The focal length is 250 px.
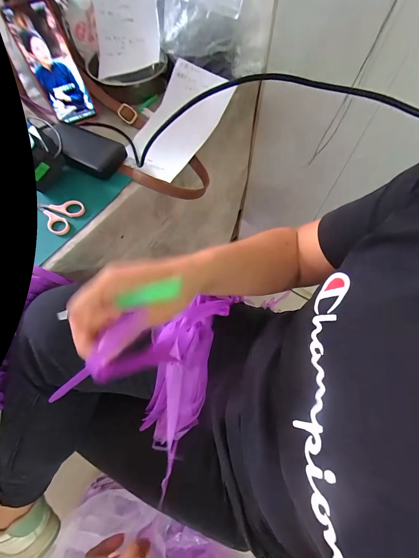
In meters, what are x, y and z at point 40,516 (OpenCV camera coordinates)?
(-0.321, 0.451, 0.453)

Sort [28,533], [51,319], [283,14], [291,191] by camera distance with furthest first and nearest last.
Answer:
[291,191] → [283,14] → [28,533] → [51,319]

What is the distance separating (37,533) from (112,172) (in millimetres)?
664

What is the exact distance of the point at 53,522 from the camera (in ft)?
1.526

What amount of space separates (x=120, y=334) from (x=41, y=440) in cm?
34.0

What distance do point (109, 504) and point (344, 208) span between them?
0.939 metres

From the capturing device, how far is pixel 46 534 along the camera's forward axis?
0.448m

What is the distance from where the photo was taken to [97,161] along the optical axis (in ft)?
1.408

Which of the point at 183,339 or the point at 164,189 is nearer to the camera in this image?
the point at 183,339

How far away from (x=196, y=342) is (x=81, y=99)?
0.502 m

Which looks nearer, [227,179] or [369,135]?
[369,135]

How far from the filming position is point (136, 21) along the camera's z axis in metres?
0.515

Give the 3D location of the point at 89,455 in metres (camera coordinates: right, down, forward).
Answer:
(-0.205, 0.301, 0.409)

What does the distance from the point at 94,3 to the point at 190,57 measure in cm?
21.6

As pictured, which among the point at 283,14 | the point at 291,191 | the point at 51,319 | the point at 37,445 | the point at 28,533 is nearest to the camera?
the point at 51,319

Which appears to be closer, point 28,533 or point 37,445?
point 37,445

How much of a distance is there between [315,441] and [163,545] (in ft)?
2.294

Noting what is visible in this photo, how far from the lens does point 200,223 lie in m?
0.676

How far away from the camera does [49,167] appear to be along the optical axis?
1.324ft

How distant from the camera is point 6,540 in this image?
16.38 inches

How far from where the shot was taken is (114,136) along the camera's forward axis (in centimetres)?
49.7

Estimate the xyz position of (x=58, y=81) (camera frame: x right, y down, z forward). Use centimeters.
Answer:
(-27.2, -35.5, 45.7)

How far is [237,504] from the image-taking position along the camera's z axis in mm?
310
